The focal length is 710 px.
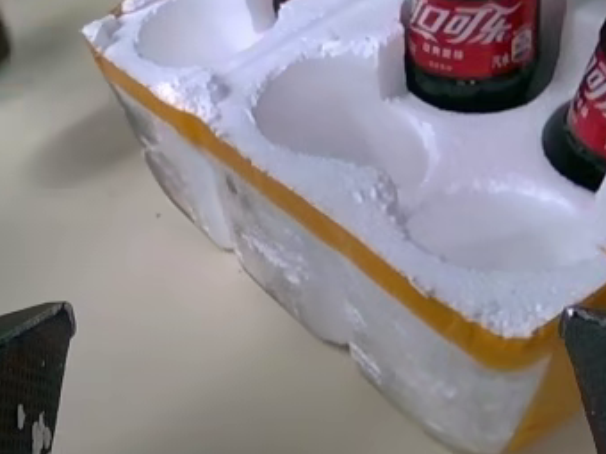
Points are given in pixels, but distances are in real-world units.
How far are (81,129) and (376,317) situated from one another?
283 millimetres

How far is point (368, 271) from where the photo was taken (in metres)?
0.230

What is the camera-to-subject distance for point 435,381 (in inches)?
9.34

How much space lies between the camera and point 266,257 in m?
0.301

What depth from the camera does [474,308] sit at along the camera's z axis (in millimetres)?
203

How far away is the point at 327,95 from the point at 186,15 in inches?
3.84

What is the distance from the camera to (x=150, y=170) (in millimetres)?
379

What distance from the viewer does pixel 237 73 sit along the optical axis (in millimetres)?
302

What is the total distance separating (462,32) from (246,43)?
11.9 cm

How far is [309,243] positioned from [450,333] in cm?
6.9

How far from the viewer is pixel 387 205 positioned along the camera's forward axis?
235 millimetres

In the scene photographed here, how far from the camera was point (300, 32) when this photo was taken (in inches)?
12.54

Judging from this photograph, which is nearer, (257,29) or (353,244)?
(353,244)

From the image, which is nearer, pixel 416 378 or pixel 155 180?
pixel 416 378

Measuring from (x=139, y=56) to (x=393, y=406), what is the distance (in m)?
0.191

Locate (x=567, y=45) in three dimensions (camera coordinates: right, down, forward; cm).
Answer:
(10.9, -7.5, 31.2)

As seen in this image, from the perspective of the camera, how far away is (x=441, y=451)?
0.918 feet

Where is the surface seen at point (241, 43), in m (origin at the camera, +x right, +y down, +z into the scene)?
(-0.032, -0.093, 0.363)

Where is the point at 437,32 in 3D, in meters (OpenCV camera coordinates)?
(0.052, -0.076, 0.292)

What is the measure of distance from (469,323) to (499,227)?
69 mm
